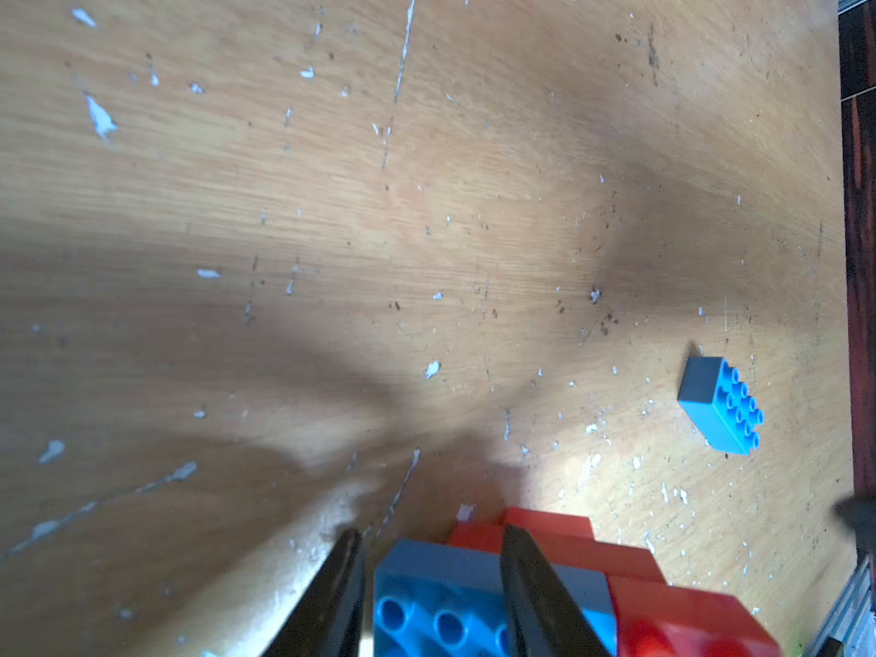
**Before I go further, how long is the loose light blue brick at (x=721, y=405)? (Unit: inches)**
It measures roughly 2.8 in.

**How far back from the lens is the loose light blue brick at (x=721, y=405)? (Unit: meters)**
The camera is 0.222 m from the loose light blue brick at (x=721, y=405).

